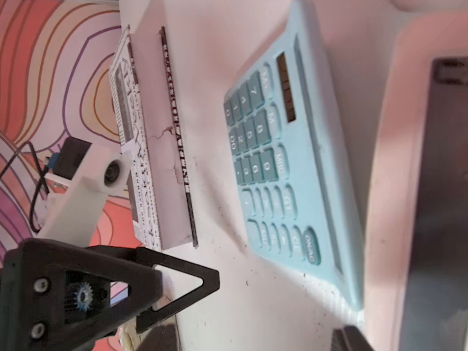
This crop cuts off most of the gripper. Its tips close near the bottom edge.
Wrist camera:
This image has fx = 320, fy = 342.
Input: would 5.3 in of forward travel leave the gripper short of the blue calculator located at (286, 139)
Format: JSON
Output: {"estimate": false}
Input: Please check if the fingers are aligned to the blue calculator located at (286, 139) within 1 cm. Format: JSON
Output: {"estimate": false}
